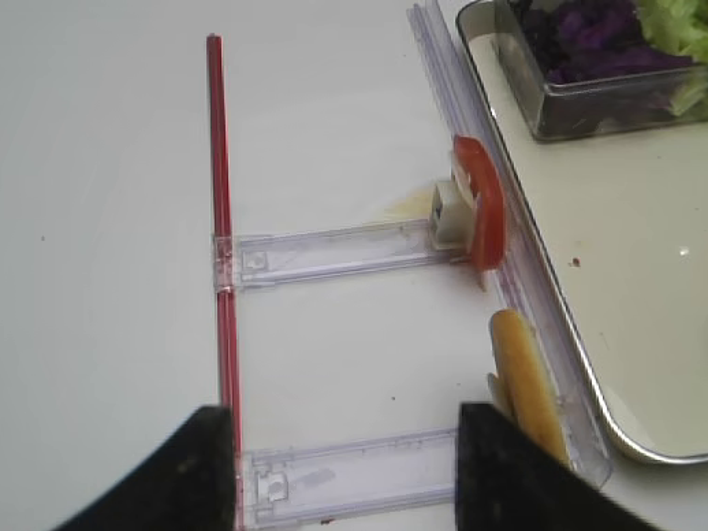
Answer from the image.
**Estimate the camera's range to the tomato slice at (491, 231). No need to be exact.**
about 14 inches

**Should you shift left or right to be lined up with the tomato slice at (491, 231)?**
right

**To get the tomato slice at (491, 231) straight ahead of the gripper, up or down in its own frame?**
down

